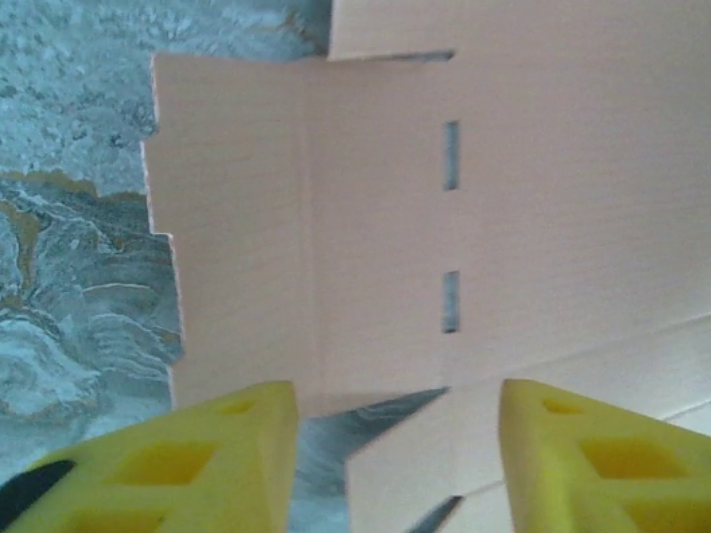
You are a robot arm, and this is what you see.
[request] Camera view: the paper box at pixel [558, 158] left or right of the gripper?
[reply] right
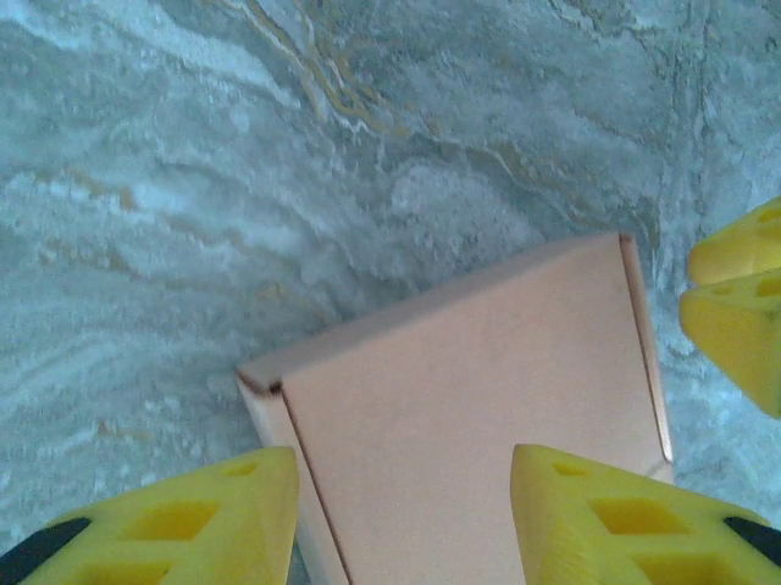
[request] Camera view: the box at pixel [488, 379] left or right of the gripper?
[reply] right
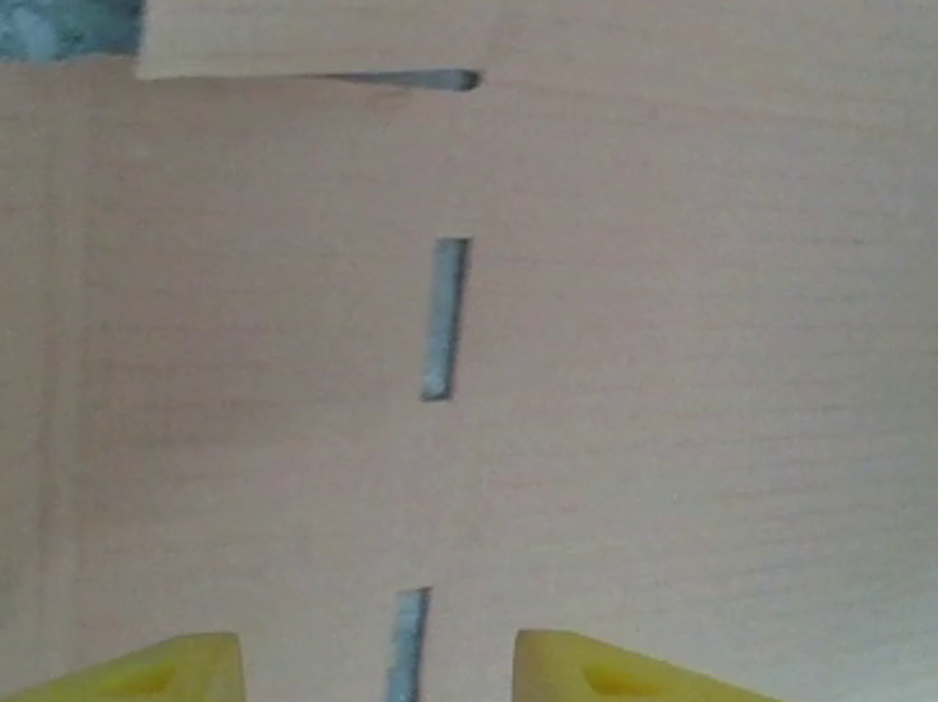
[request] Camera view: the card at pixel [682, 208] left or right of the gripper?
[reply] right
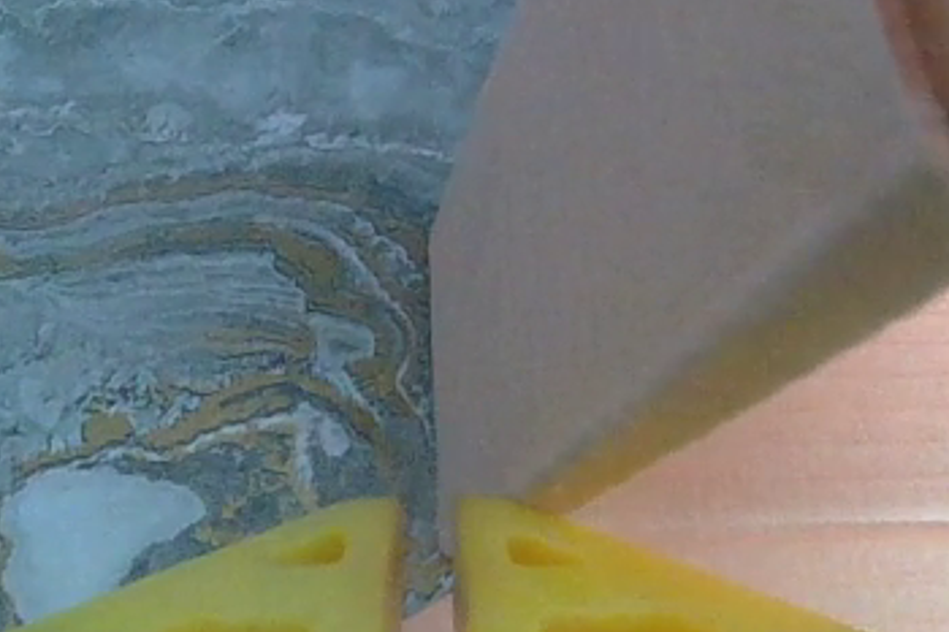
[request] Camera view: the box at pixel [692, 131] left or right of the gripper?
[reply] right
